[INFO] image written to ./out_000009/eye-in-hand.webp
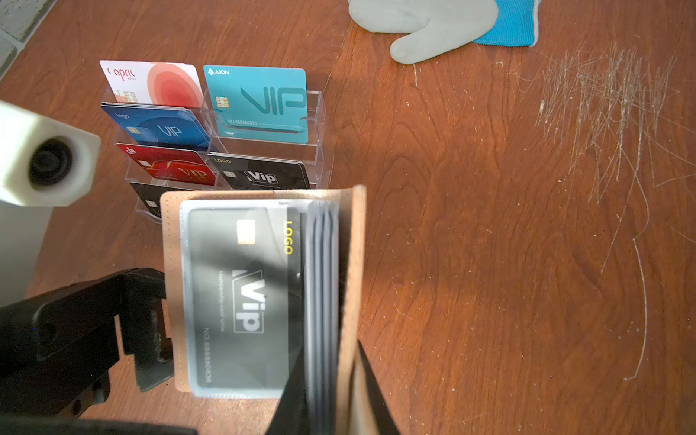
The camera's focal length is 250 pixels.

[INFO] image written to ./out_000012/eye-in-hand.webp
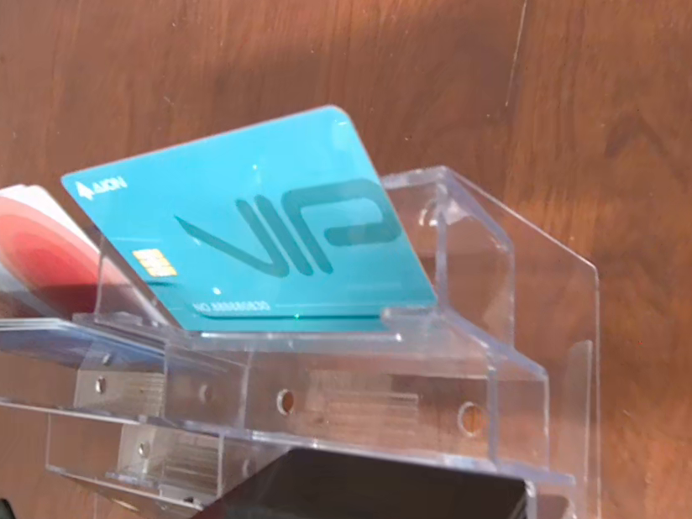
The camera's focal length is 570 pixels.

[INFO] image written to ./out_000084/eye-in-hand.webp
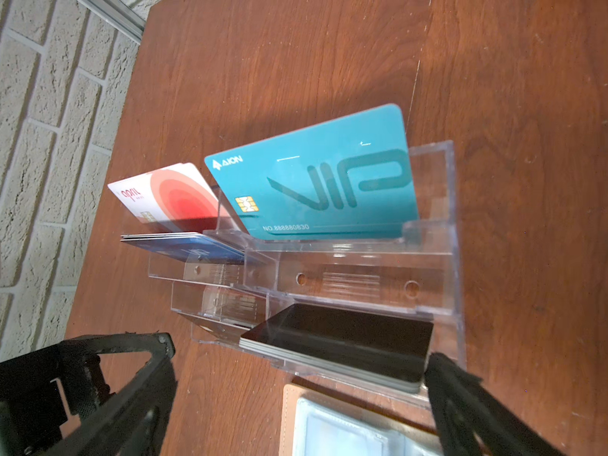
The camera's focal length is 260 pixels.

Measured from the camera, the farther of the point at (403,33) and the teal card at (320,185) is the point at (403,33).
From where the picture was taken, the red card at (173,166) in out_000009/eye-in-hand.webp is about 23.9 centimetres away.
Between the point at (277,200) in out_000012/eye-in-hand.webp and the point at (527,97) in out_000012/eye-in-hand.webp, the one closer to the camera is the point at (277,200) in out_000012/eye-in-hand.webp.
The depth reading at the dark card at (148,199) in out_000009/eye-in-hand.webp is 25.4 centimetres.
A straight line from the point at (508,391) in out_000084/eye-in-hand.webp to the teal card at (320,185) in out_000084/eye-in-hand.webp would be 13.9 centimetres long.
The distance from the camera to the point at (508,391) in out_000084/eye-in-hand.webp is 13.4 centimetres.
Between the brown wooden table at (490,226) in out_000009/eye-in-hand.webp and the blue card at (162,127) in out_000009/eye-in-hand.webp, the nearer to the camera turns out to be the blue card.
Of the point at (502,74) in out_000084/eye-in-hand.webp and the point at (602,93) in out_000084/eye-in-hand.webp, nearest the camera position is the point at (602,93) in out_000084/eye-in-hand.webp.
